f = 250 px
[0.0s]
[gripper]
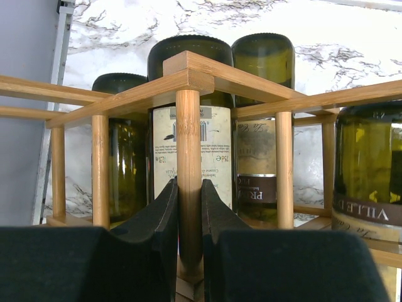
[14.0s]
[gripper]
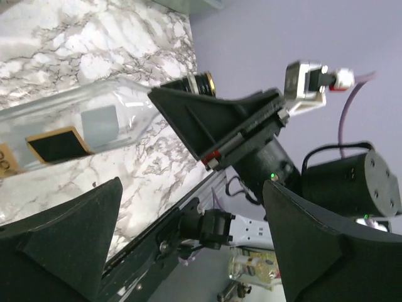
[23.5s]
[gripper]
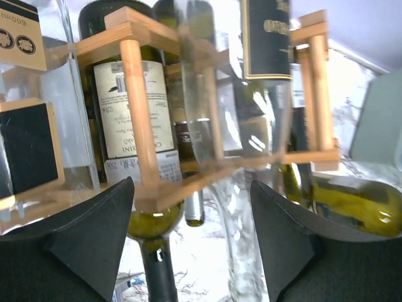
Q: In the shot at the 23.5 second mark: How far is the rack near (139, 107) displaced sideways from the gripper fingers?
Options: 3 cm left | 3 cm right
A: 3 cm left
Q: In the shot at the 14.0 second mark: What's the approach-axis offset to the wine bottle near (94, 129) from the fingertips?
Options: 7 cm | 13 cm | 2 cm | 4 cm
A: 7 cm
